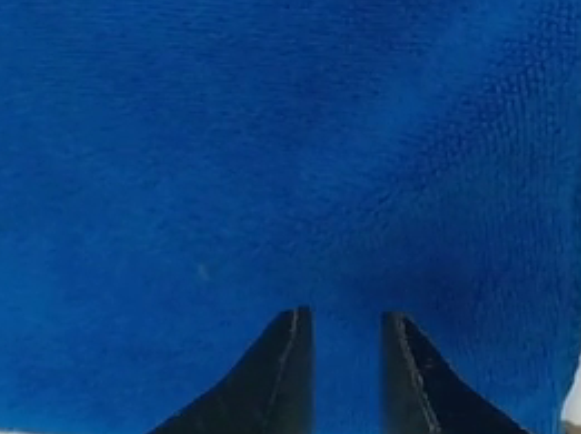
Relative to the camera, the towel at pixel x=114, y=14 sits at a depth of 0.155 m.
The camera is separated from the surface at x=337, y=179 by 0.158 m.
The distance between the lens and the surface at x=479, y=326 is 0.165 m.
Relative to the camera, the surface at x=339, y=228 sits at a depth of 0.162 m.
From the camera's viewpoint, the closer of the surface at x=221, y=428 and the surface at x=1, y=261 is the surface at x=221, y=428.
